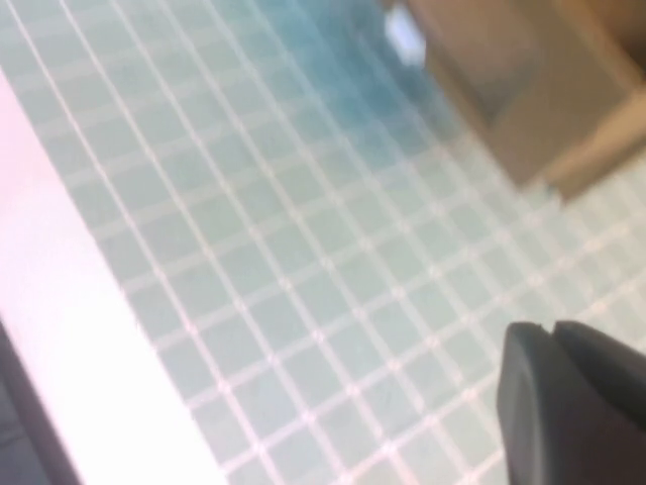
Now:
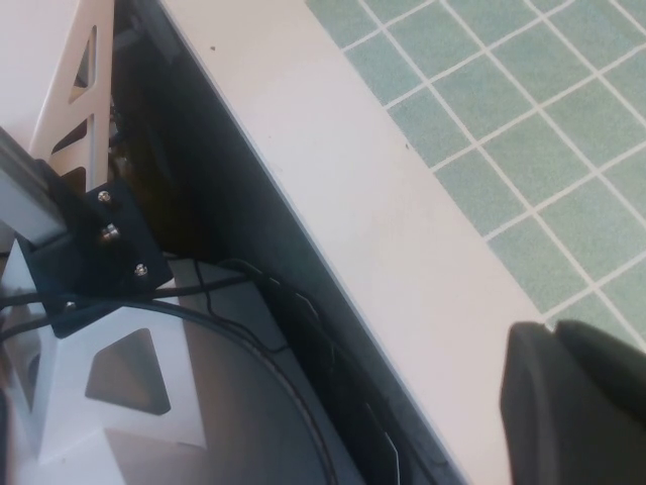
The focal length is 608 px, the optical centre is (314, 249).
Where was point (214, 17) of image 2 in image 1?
out of view
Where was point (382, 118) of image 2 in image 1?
[120, 300]
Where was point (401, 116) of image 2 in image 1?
[136, 299]
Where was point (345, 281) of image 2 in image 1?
[68, 445]
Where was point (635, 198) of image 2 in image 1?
[298, 383]
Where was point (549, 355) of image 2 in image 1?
on the gripper
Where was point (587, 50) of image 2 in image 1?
[283, 262]
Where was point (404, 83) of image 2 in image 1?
[143, 270]
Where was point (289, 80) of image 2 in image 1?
[41, 255]
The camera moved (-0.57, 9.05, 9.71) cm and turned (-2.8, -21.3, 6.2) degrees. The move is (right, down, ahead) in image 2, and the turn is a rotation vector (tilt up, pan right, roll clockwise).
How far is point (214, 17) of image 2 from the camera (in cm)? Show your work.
Match in image 1: out of view, so can't triangulate
Depth ≈ 37.0 cm
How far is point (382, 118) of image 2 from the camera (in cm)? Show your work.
Match in image 1: (120, 300)
Lens distortion: small
Corrected for the turn = (120, 300) rotated by (2.8, 21.3, -6.2) degrees = (357, 276)
Disparity in y = 276 - 118 = 158 px
Pixels from centre = 276 - 249 = 27 px
Depth = (focal length * move down - pixels from centre * move ahead) / disparity = (608 * 9.05 - 27 * 9.71) / 158 = (5502.4 - 262.17) / 158 = 5240.23 / 158 = 33.2 cm
